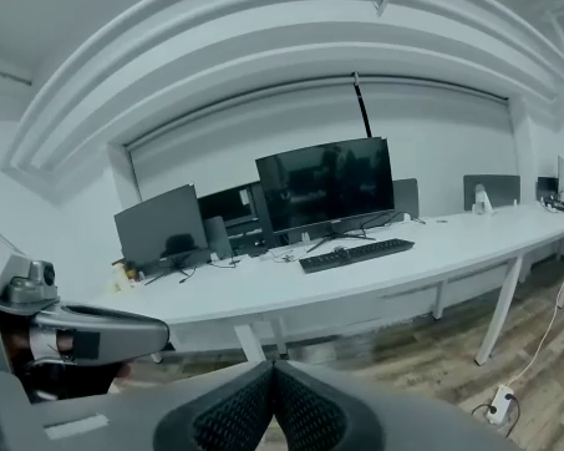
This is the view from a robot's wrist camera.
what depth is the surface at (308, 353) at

It's roughly 43.2 in from the lens.

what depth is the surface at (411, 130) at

It's roughly 48.2 in from the lens.

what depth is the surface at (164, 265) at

It's roughly 42.4 in from the lens.

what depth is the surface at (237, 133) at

It's roughly 49.7 in from the lens.

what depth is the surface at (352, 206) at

It's roughly 35.1 in from the lens.

